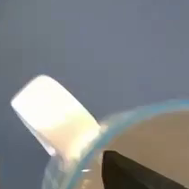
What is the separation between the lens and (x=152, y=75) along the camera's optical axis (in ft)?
0.689

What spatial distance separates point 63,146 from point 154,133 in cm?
3.7

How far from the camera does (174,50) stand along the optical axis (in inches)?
8.53

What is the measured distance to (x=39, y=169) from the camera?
0.594 feet

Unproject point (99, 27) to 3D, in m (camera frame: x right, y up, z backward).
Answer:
(0.002, 0.045, -0.203)

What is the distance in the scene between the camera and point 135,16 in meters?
0.212

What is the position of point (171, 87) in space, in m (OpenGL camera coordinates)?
(0.050, 0.004, -0.213)

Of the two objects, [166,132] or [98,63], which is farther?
[98,63]

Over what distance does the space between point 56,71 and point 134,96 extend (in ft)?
0.181

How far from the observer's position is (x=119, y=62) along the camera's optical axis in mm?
205

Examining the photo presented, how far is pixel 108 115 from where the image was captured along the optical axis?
0.197 m

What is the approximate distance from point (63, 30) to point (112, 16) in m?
0.035

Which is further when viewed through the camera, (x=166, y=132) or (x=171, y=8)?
(x=171, y=8)

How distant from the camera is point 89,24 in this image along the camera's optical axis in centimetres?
20.2

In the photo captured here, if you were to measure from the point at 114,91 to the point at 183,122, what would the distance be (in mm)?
93

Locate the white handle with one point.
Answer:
(48, 114)

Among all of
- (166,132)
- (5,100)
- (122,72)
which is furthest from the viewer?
(122,72)

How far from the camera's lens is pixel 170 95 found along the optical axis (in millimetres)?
212
